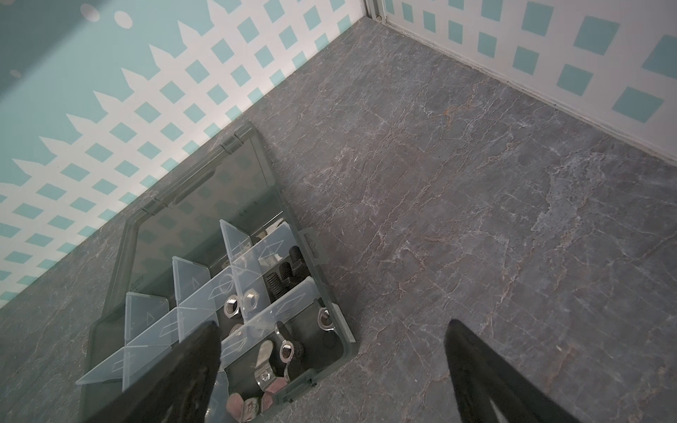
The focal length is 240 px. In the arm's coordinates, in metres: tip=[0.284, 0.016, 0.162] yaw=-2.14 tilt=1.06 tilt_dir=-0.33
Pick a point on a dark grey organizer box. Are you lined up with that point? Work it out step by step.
Dark grey organizer box: pixel (194, 256)
Where the gripper would land, going straight down: (396, 347)
Offset right in the image ≈ -0.238 m
Offset up in the image ≈ 0.102 m
Image right, in the arm's axes = (cos(yaw), sin(yaw)) = (cos(-2.14), sin(-2.14)) = (-0.539, -0.842)
Image up, in the arm's axes = (-sin(yaw), cos(yaw)) = (0.842, -0.539)
Move = offset right · image right + offset up · image up = -0.238 · (-0.539, -0.842) + 0.102 · (0.842, -0.539) = (0.214, 0.145) m
Target = tip + move = (0.284, 0.016) + (0.214, 0.145) = (0.498, 0.161) m
Distance to move = √(0.214² + 0.145²) = 0.258 m
Lined up (within 0.02 m)? 0.258 ≥ 0.02, so no
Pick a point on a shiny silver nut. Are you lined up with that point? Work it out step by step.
Shiny silver nut: pixel (231, 307)
Where the gripper would land, going straight down: (396, 347)
Offset right in the image ≈ -0.189 m
Offset up in the image ≈ 0.044 m
Image right, in the arm's axes = (cos(yaw), sin(yaw)) = (cos(-2.14), sin(-2.14)) = (-0.539, -0.842)
Image up, in the arm's axes = (-sin(yaw), cos(yaw)) = (0.842, -0.539)
Move = offset right · image right + offset up · image up = -0.189 · (-0.539, -0.842) + 0.044 · (0.842, -0.539) = (0.139, 0.135) m
Target = tip + move = (0.284, 0.016) + (0.139, 0.135) = (0.423, 0.151) m
Distance to move = √(0.139² + 0.135²) = 0.194 m
Lined up (within 0.02 m)? 0.194 ≥ 0.02, so no
